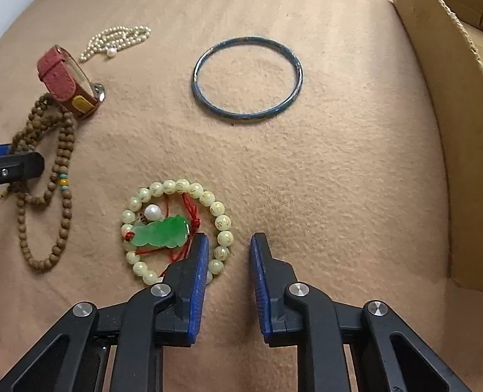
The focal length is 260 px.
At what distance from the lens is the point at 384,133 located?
0.132 meters

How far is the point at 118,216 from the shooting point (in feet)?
0.451

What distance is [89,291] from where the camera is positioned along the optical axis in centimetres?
12.8

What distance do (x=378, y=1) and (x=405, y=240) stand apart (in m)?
0.214

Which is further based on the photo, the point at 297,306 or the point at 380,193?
the point at 380,193

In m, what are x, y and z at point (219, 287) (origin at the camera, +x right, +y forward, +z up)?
(-0.010, 0.122, -0.045)

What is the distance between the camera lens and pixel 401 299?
0.357 ft

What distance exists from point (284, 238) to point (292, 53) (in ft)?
0.390

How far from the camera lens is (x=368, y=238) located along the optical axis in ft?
0.392

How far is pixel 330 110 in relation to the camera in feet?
0.457

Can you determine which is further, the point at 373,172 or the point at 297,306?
the point at 373,172

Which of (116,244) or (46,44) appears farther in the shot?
(46,44)

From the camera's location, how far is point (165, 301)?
0.242 feet

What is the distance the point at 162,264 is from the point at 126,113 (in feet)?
0.334

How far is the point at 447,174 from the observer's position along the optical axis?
118 mm

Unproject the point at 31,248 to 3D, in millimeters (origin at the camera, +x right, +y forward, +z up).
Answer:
(-150, 139, -42)

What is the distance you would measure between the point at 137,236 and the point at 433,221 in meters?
0.163
